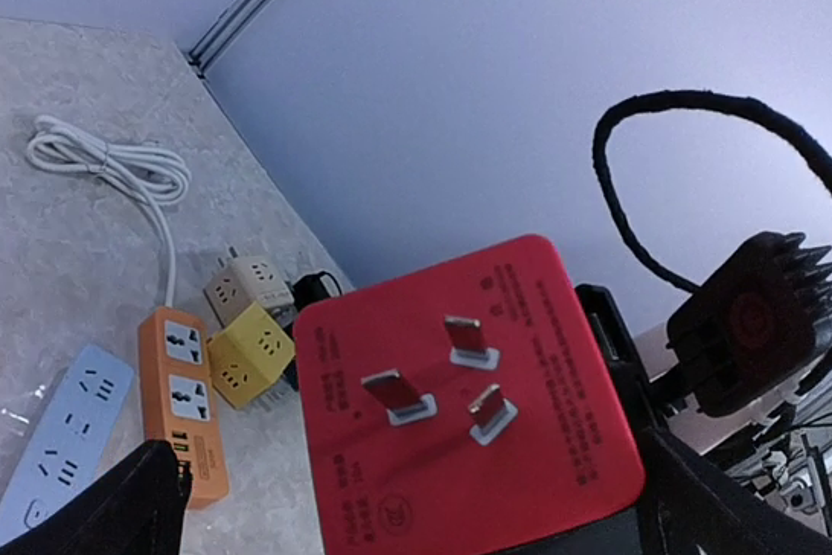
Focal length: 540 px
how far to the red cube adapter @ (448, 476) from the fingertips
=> Around 0.012 m
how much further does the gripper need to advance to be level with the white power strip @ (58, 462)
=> Around 0.095 m
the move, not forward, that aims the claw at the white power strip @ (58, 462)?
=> 0.201 m left and 0.159 m down
